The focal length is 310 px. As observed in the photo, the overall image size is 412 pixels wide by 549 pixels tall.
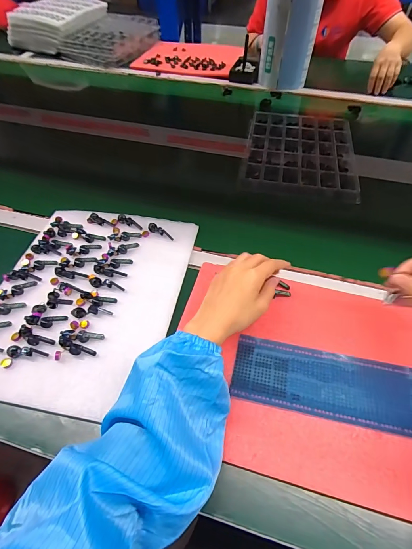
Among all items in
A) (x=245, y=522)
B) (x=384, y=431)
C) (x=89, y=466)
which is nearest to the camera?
(x=89, y=466)

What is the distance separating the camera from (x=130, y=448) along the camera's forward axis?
0.295 meters

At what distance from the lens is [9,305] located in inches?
17.57

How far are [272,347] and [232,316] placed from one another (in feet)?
0.328

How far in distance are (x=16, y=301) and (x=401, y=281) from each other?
51.9 centimetres

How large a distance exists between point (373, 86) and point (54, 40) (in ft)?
3.584

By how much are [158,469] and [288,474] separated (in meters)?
0.138

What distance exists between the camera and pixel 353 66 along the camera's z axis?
1260mm

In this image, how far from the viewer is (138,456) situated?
292mm

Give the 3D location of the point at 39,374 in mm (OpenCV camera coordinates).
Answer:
(-210, 127, 392)

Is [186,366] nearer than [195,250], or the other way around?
[186,366]

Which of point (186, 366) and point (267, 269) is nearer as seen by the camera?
point (186, 366)

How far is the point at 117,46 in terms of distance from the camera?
1066mm

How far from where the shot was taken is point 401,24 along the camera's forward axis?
101.9 cm

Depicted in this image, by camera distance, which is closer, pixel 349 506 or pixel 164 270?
pixel 349 506

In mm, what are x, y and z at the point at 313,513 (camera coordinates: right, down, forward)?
(107, 237, 307)

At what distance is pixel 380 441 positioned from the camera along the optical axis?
34.3cm

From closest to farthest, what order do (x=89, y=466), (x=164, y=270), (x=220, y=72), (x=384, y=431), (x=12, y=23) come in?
1. (x=89, y=466)
2. (x=384, y=431)
3. (x=164, y=270)
4. (x=220, y=72)
5. (x=12, y=23)

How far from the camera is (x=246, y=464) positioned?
32.9 cm

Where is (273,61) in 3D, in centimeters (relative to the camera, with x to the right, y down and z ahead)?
(19.8, -62.6, 91.1)

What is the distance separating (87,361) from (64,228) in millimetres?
262

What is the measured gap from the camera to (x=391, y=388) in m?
0.379

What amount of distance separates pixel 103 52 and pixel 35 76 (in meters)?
0.382
